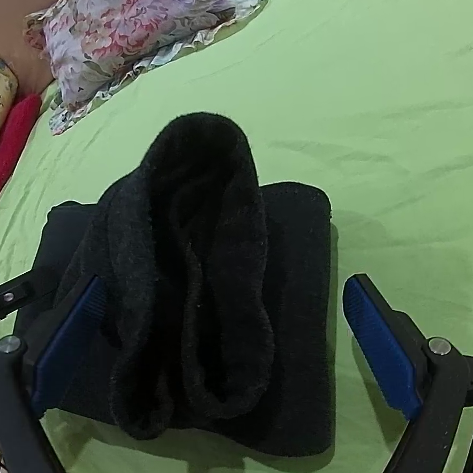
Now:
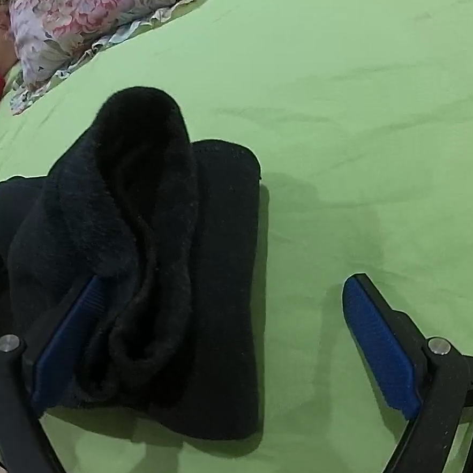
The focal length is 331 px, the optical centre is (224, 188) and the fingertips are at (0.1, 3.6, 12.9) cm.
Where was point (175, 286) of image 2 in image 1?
[254, 325]
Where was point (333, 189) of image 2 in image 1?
[398, 227]
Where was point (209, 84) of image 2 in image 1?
[263, 114]
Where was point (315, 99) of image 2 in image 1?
[373, 136]
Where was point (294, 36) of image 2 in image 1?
[345, 67]
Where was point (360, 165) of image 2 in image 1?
[422, 204]
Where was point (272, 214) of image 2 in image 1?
[341, 251]
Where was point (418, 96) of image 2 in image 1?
[468, 135]
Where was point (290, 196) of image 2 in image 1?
[357, 233]
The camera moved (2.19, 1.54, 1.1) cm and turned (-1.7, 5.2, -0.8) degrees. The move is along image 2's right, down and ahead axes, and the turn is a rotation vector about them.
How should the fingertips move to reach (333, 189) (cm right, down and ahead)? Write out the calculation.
In image 1: (398, 227)
Lens distortion: too large to triangulate
Depth by eye ≈ 14.2 cm
Right of the camera ≈ 4.9 cm
Down from the camera ≈ 0.1 cm
From the fingertips = (right, down, depth) − fingertips = (4.9, 0.1, 14.2) − (0.1, 3.6, 12.9) = (4.8, -3.5, 1.3) cm
Would the fingertips close on that exact spot? no
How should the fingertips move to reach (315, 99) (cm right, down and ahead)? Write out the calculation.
In image 1: (373, 136)
Lens distortion: large, but it mostly cancels out here
Corrected for the turn = (373, 136) rotated by (1.7, -5.2, 0.8) degrees = (340, 130)
Parallax in y = 130 − 99 = 31 px
Pixels from centre = 130 − 188 = -58 px
Depth = (focal length × move down − pixels from centre × move ahead) / parallax = (331 × 1.54 − (-58) × 1.1) / 31 = (509.74 − (-63.8)) / 31 = 573.54 / 31 = 18.5 cm
Right of the camera ≈ 5.4 cm
Down from the camera ≈ -5.3 cm
From the fingertips = (right, down, depth) − fingertips = (5.4, -5.3, 18.5) − (0.1, 3.6, 12.9) = (5.3, -8.9, 5.6) cm
Would the fingertips close on that exact spot? no
